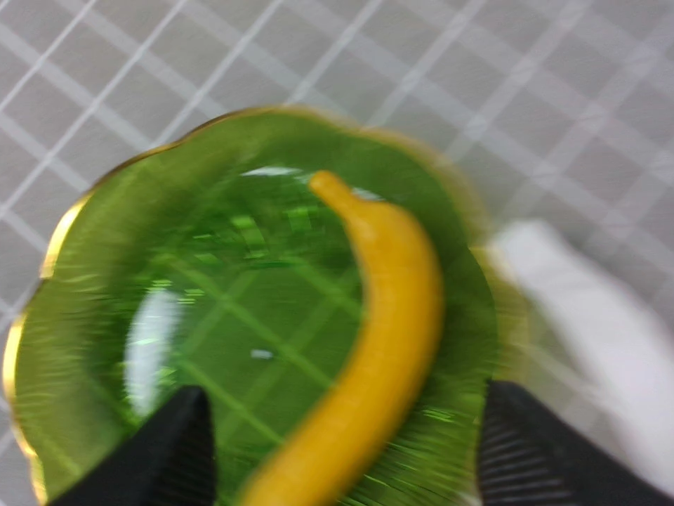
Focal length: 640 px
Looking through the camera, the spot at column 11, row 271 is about 33.7 centimetres away.
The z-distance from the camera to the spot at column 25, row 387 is 29.3 centimetres.
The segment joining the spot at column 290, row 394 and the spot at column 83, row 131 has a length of 18.8 centimetres.
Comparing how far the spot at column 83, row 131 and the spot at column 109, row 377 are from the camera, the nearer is the spot at column 109, row 377.
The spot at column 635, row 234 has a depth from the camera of 33.3 centimetres.
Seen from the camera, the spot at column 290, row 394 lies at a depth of 31.0 centimetres.
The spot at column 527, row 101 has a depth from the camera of 34.8 centimetres.
